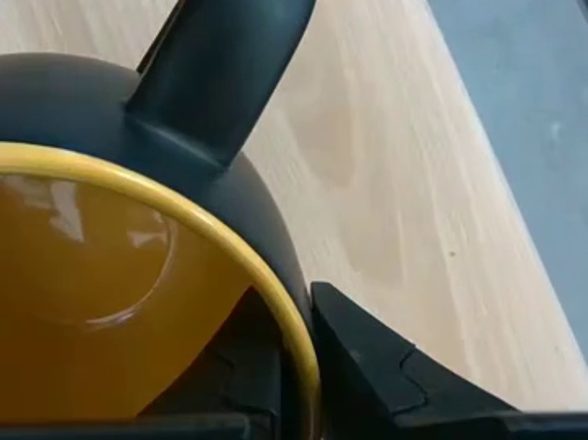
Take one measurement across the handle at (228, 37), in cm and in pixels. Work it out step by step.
Physical span ≈ 2.1 cm
Opposite edges: (174, 8), (284, 68)
Span in the image = √((284 − 174)² + (68 − 8)²) = 125 px
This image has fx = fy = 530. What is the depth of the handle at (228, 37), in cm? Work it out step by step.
Distance from the camera = focal length × physical span / span in the image = 530 × 2.1 / 125 = 8.9 cm
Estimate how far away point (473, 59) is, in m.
1.228
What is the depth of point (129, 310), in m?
0.156
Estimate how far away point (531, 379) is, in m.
0.222
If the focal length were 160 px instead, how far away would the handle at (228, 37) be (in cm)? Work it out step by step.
Distance from the camera = focal length × physical span / span in the image = 160 × 2.1 / 125 = 2.7 cm
